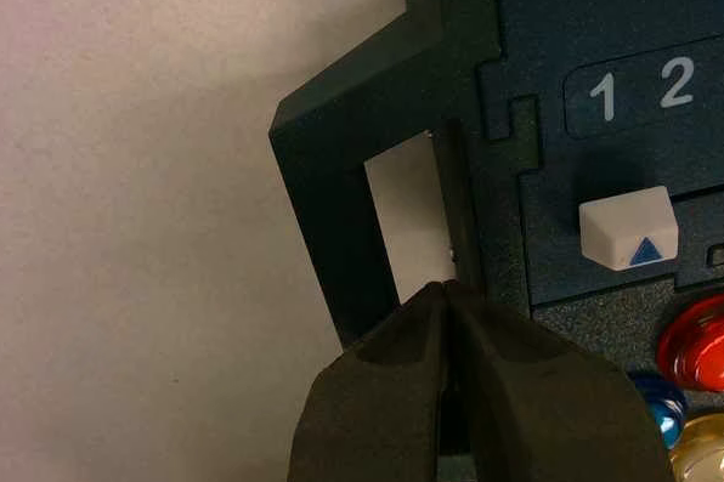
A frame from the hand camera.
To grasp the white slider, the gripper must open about 2 cm.
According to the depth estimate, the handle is 11 cm from the camera.
